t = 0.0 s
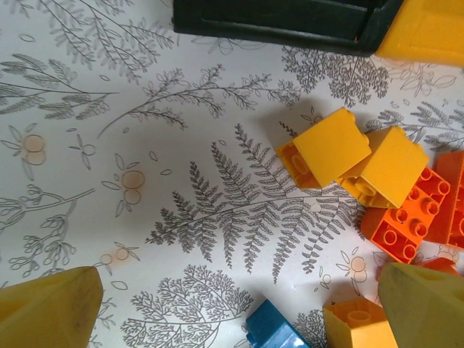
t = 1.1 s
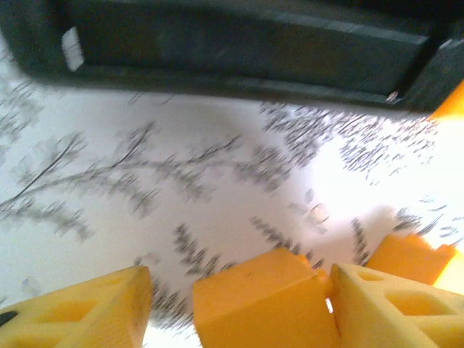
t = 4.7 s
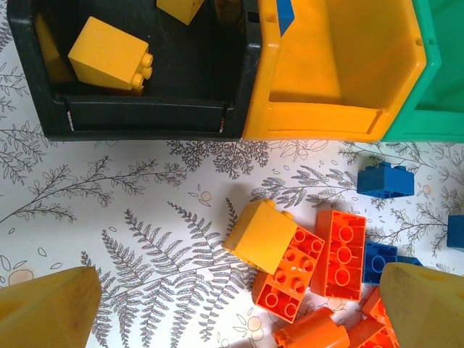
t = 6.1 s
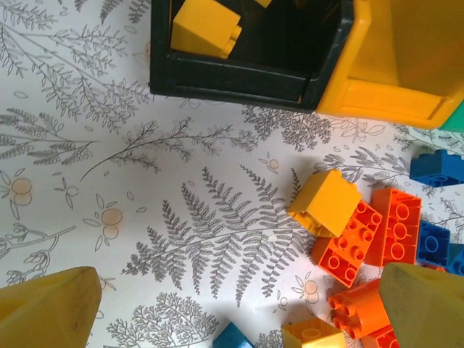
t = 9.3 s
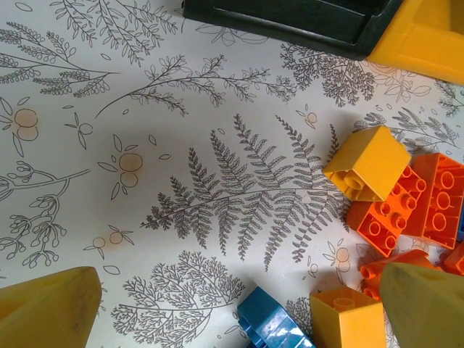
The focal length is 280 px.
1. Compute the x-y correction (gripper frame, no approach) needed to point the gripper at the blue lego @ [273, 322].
It needs 1.9 cm to the right and 6.5 cm down.
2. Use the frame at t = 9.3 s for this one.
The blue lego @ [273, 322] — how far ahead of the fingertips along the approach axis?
It's 3.1 cm.
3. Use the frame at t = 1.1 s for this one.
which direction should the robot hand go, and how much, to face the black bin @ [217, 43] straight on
The offset is 0.6 cm to the left and 7.0 cm up.
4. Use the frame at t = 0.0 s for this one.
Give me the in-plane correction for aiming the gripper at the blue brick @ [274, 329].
Adjust 1.9 cm to the right and 6.7 cm down.
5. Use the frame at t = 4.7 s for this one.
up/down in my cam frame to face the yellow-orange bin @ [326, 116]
Move the hand up.
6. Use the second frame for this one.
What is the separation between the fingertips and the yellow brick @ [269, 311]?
Close to 1.6 cm.
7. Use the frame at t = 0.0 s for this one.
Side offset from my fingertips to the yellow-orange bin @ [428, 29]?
It comes to 10.9 cm to the right.
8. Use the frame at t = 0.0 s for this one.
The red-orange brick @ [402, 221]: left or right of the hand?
Confirmed: right.
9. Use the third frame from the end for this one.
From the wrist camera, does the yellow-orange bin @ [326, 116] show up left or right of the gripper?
Right, no doubt.
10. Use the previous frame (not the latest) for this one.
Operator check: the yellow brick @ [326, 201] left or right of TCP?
Looks like right.
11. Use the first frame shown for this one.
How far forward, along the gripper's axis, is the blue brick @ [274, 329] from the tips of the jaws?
Something like 2.8 cm.
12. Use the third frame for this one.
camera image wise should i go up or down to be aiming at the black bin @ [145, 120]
Move the hand up.
